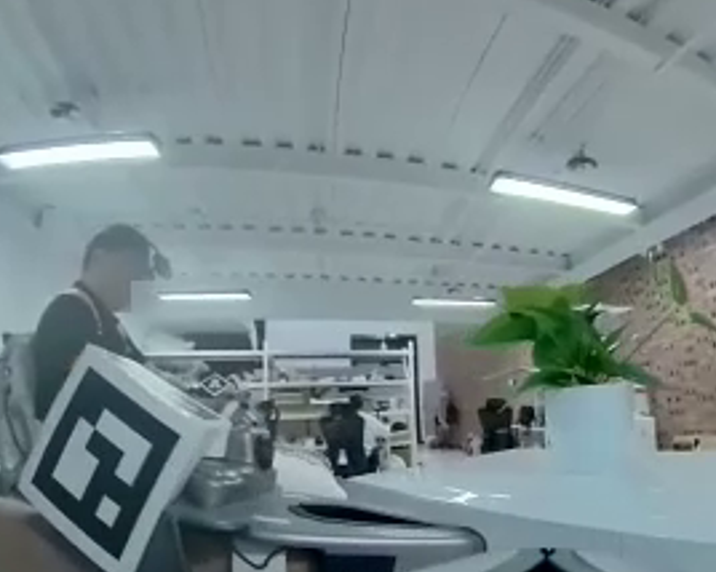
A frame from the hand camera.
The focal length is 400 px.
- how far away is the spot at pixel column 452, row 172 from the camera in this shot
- 3.3 m
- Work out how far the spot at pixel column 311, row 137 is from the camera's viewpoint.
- 3.1 m
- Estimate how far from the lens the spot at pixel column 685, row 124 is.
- 2.1 m
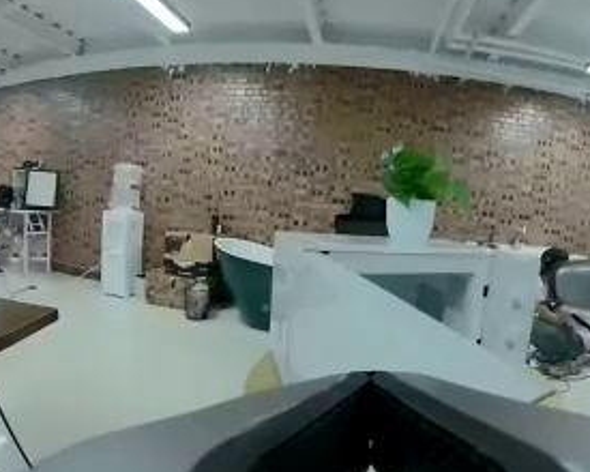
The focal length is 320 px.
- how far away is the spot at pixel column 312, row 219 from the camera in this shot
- 3.1 m
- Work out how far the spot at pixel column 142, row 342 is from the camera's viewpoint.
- 2.3 m
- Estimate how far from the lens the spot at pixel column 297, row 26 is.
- 3.0 m
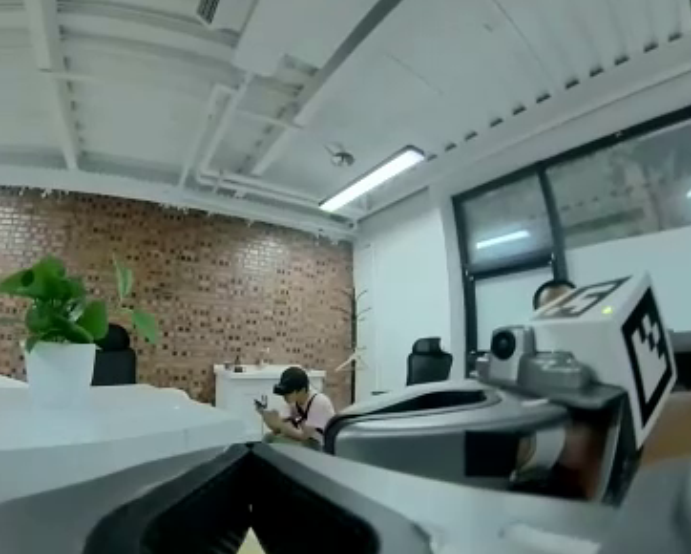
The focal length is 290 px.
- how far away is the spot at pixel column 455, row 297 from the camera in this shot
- 3.0 m
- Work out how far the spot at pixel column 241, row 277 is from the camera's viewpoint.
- 3.0 m
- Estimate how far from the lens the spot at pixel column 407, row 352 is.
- 3.1 m
